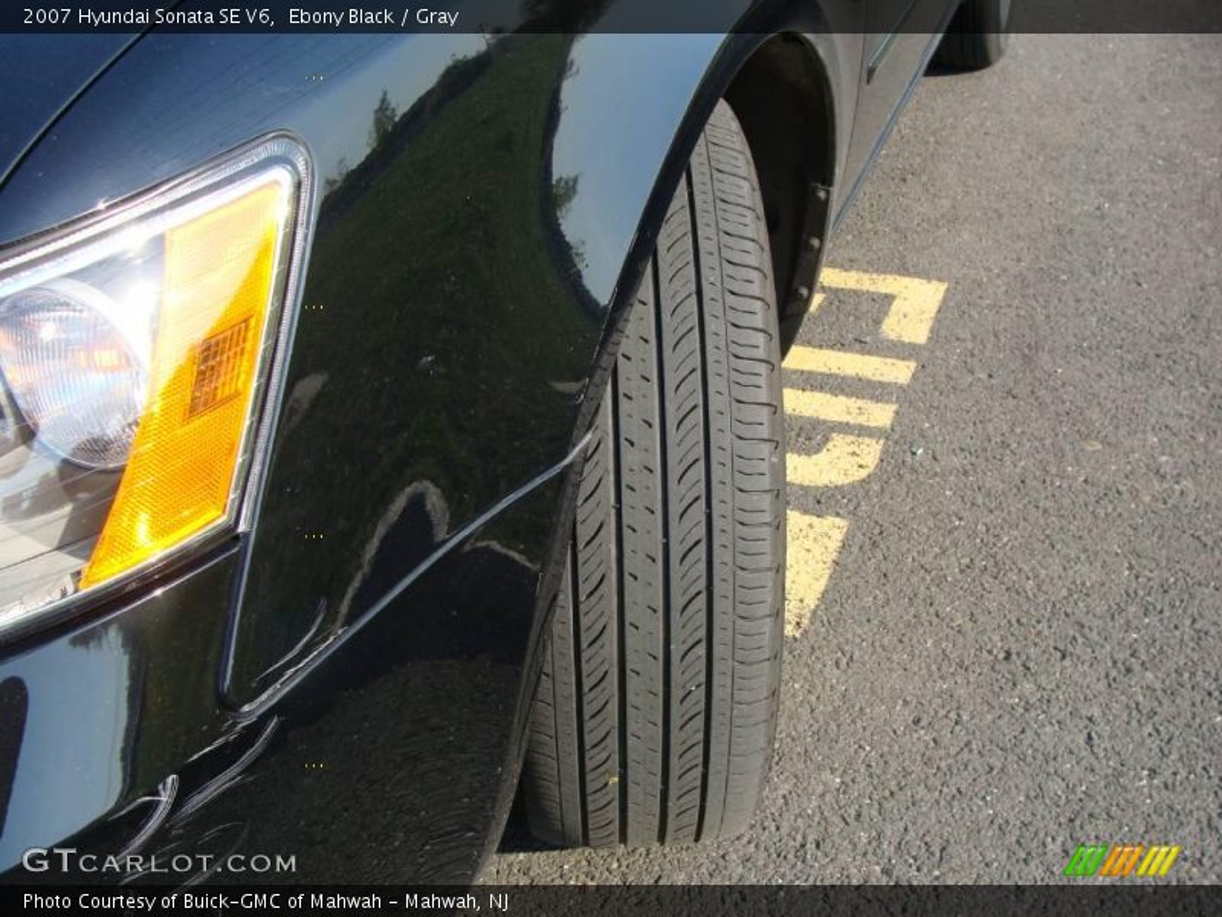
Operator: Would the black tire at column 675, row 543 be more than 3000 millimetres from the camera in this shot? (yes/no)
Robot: No.
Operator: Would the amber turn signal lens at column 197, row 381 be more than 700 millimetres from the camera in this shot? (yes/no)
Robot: Yes.
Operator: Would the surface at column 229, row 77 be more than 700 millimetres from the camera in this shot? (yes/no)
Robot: Yes.
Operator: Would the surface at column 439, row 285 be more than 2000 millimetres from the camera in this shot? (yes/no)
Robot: No.
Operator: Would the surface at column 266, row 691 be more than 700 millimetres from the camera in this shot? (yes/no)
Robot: Yes.
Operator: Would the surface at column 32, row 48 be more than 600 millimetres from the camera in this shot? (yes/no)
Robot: Yes.
